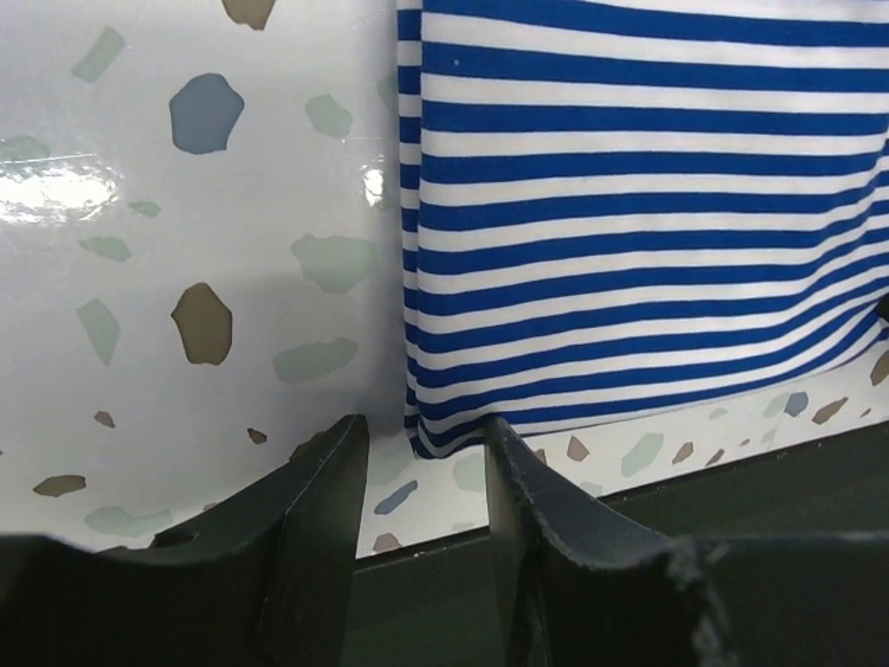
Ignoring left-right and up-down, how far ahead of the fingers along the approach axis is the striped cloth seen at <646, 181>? Approx. 4 centimetres.
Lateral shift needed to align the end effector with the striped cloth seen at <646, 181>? 6 centimetres to the right.
